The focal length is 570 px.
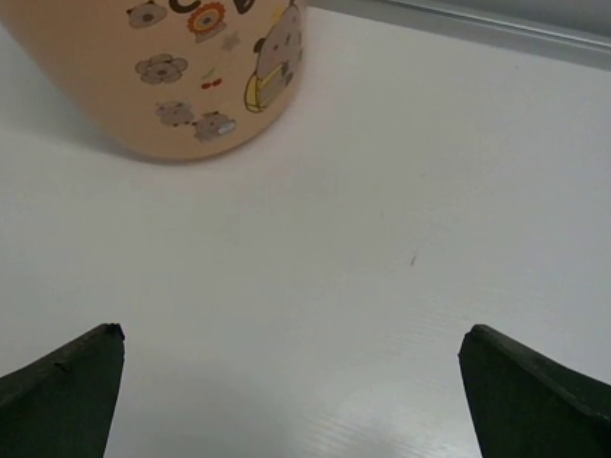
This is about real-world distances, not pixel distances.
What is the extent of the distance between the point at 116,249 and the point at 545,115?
37.5cm

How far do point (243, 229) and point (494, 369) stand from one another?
350mm

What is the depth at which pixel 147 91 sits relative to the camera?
0.37 metres

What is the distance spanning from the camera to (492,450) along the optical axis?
12.4 cm

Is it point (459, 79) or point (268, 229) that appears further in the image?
point (459, 79)

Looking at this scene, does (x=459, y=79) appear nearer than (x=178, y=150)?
No

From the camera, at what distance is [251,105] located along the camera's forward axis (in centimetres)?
43.2

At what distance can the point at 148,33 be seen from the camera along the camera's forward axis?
32.3 centimetres

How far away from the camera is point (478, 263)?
434 millimetres

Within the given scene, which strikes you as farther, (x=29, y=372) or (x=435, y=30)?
(x=435, y=30)

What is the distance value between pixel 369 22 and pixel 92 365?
474 mm

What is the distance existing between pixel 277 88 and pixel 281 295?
0.527ft

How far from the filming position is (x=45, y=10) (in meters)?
0.30

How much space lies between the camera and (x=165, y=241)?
1.516 feet

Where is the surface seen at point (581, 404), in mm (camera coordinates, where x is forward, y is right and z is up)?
(89, 45, -28)

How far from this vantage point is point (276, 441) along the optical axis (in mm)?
396

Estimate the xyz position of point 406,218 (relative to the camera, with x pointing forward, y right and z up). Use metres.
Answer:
(0.452, 0.081, 0.008)

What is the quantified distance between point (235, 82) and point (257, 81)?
0.02 meters

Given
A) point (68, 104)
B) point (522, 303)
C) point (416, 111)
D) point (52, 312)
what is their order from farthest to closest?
point (68, 104), point (416, 111), point (52, 312), point (522, 303)

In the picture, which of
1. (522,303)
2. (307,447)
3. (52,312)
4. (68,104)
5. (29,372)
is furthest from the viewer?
(68,104)

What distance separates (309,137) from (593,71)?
0.828ft

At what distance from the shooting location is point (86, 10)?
0.30 meters

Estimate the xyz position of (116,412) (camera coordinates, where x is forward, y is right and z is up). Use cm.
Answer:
(41.2, -14.1, -13.7)
